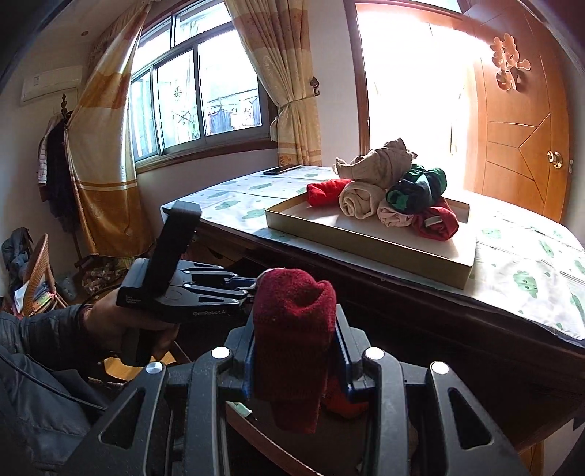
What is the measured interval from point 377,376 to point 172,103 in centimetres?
221.4

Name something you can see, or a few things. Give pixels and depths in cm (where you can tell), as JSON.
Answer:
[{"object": "flowered cloth", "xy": [530, 278]}, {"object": "wicker chair", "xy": [35, 271]}, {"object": "dark red fuzzy roll", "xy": [293, 330], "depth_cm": 9.2}]

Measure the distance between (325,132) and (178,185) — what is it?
1179mm

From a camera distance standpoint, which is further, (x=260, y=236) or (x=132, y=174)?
(x=132, y=174)

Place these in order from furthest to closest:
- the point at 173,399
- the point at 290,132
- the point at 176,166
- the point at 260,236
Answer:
1. the point at 176,166
2. the point at 290,132
3. the point at 260,236
4. the point at 173,399

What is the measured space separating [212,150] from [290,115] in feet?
1.956

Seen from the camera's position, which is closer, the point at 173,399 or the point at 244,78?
the point at 173,399

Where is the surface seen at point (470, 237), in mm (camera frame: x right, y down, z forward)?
(283, -26, 280)

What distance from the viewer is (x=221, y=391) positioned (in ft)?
0.217

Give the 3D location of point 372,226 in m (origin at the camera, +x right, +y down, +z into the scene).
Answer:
(0.122, -0.041, 0.334)

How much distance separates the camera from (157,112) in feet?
4.886

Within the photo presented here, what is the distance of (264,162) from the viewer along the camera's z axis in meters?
1.303

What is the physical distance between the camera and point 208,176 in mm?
1459

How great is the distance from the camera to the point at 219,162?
138.7 centimetres

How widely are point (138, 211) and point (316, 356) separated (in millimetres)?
2157

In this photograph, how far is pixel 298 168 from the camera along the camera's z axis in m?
0.827

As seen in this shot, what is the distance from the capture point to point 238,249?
38.2 centimetres

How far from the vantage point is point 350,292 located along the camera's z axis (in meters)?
0.254
